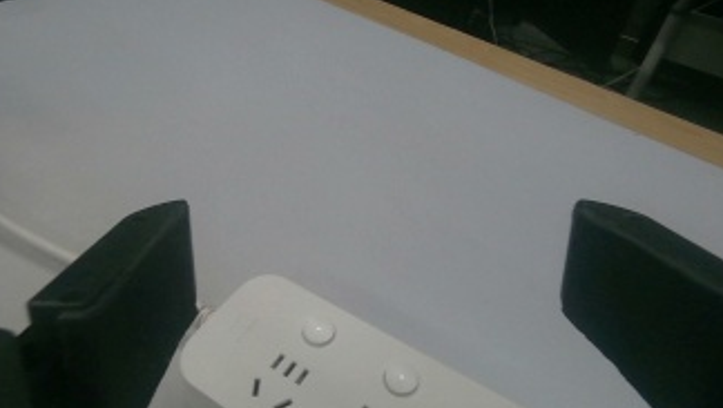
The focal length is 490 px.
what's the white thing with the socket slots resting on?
a pale tabletop
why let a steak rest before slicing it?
Resting helps the meat hold on to its juices so less runs out when you cut it.
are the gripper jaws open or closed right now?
open, wide apart
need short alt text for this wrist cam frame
A white power strip with round buttons sits on a pale table between two dark gripper jaws.
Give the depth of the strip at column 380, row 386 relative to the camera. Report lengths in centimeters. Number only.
20.5
